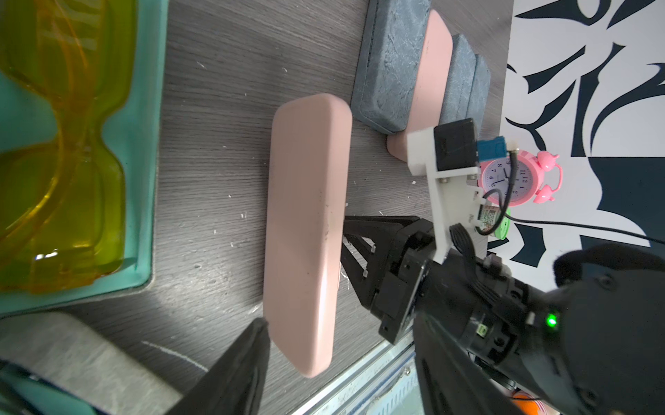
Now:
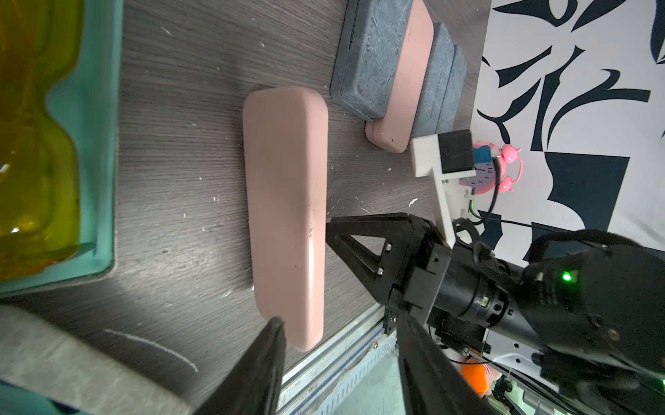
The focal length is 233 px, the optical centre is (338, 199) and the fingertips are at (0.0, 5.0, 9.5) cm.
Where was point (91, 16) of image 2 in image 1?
[140, 57]
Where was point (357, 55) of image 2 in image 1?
[375, 72]
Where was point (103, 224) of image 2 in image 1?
[143, 241]
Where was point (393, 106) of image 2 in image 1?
[414, 119]
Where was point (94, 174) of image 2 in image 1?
[137, 195]
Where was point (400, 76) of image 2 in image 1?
[420, 89]
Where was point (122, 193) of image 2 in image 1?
[160, 211]
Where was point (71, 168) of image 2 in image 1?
[119, 190]
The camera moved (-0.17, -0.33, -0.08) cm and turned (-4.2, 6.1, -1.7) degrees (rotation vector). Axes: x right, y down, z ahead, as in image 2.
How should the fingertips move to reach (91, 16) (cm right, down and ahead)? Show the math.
Match in image 1: (140, 57)
Lens distortion: small
Corrected for the turn = (140, 57) rotated by (4.2, -6.1, 1.7) degrees = (85, 8)
Parallax in y = 8 − 16 = -8 px, too small to triangulate
Estimated depth ≈ 10.7 cm
Right of the camera ≈ -11.4 cm
Down from the camera ≈ -7.9 cm
Offset = (right, down, depth) − fingertips = (-11.4, -7.9, 10.7) − (0.0, 5.0, 9.5) = (-11.4, -12.9, 1.2) cm
If I closed now, would that point be between the fingertips? no
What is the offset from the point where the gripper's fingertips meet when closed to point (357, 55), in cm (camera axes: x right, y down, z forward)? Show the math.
Match in image 1: (375, 72)
Lens distortion: small
Corrected for the turn = (375, 72) rotated by (4.2, -6.1, 1.7) degrees = (355, 51)
Parallax in y = 51 − 55 = -4 px, too small to triangulate
Estimated depth ≈ 21.4 cm
Right of the camera ≈ 1.7 cm
Down from the camera ≈ -12.5 cm
Offset = (right, down, depth) − fingertips = (1.7, -12.5, 21.4) − (0.0, 5.0, 9.5) = (1.7, -17.5, 11.9) cm
If I closed now, would that point be between the fingertips? no
